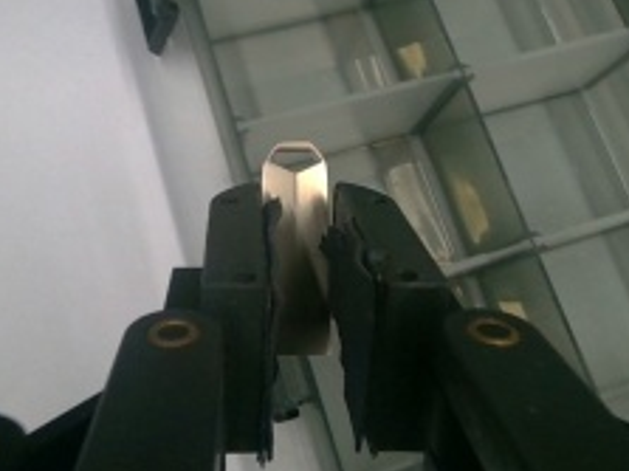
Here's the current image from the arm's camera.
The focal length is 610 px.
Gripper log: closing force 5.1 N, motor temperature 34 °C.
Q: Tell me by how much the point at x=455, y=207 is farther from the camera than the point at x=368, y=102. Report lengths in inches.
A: 1.3
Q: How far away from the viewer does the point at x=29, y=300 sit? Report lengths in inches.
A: 6.7
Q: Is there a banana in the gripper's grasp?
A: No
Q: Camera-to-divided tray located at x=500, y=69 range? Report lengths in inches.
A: 6.7
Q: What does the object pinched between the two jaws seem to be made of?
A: Shiny metal
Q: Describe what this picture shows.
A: A black two-fingered gripper holds a shiny, elongated object, with a pale surface on the left and a grid of compartments on the right.
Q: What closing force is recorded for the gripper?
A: 5.1 N
